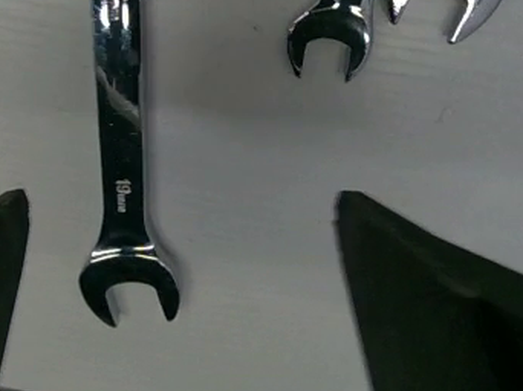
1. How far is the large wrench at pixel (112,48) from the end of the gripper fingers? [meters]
Roughly 0.058 m.
